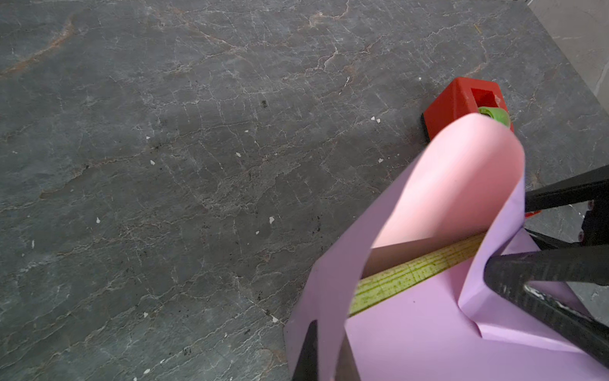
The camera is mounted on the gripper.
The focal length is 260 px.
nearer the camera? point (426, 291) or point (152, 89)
Point (426, 291).
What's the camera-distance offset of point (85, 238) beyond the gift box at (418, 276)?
95 millimetres.
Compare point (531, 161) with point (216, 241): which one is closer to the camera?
Point (216, 241).
